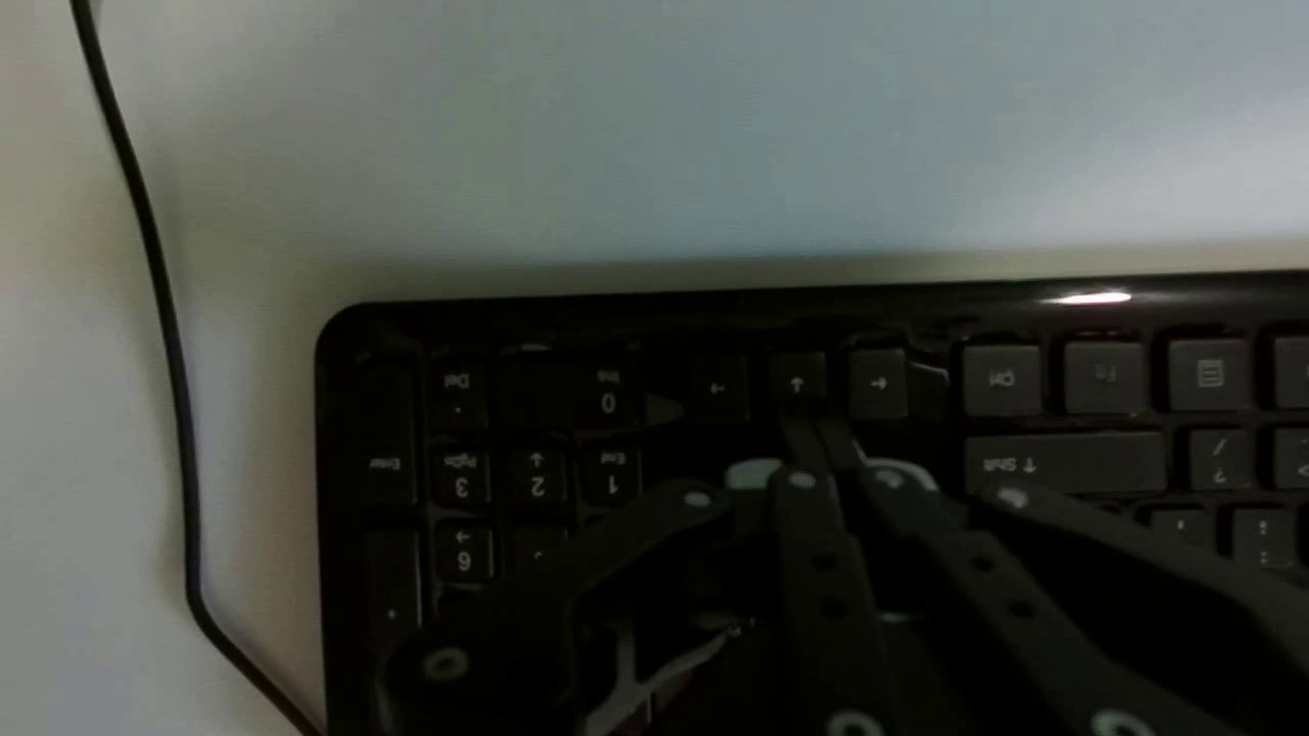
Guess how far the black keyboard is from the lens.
18.8 centimeters
